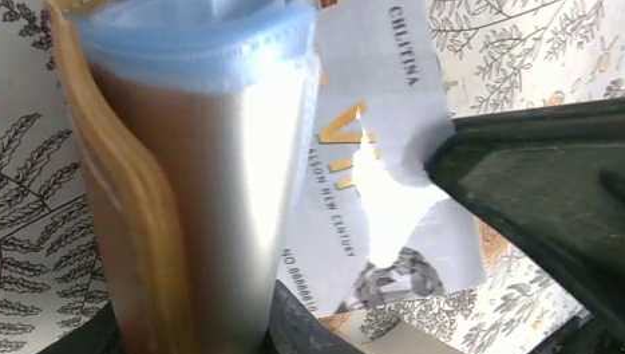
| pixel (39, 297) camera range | 12.3 cm. |
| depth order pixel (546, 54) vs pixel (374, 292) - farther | Pixel (546, 54). |
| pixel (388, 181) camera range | 14.6 cm. |
